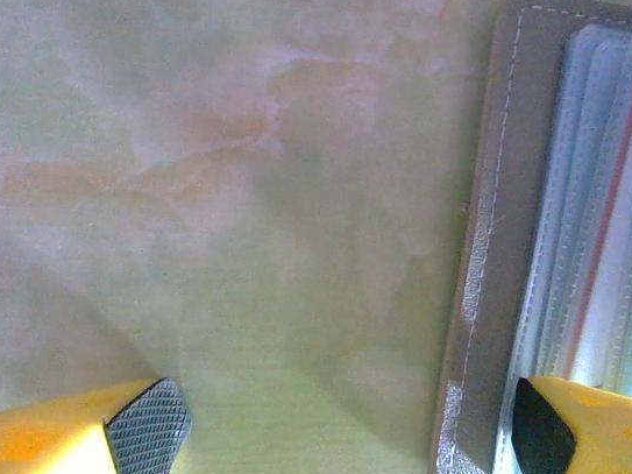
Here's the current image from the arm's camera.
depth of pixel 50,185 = 3 inches
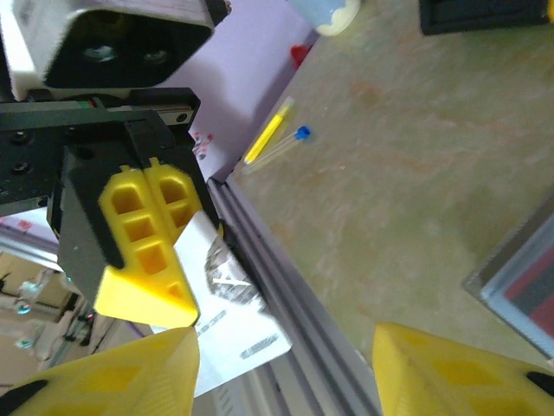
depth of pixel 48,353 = 43 inches
